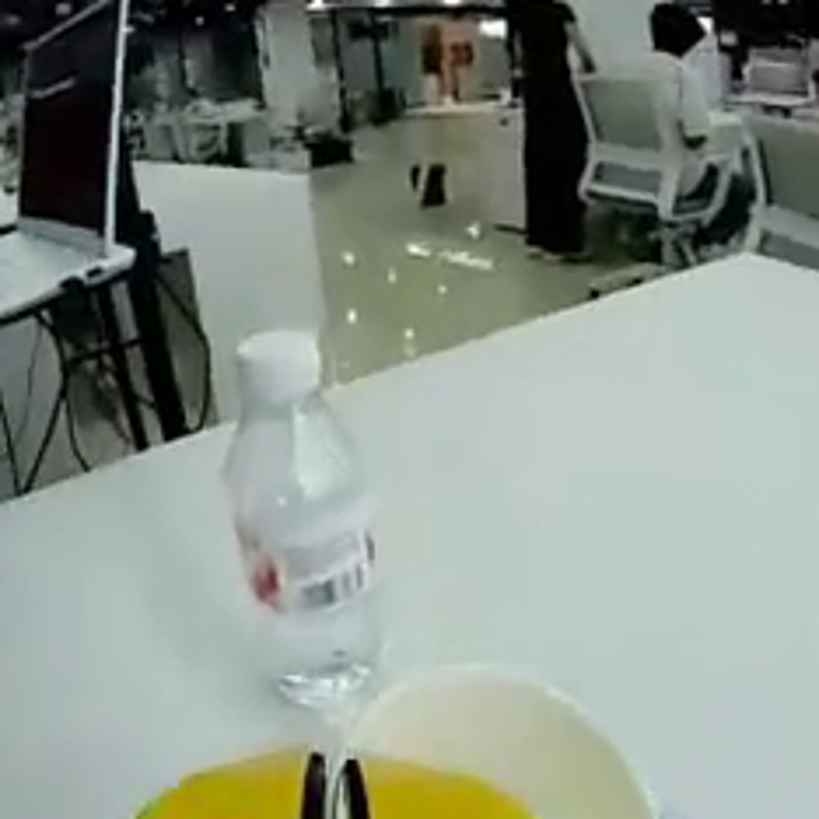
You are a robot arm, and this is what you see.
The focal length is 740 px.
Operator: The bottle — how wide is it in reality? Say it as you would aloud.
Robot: six centimetres
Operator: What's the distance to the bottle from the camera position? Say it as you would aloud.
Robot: twenty-nine centimetres
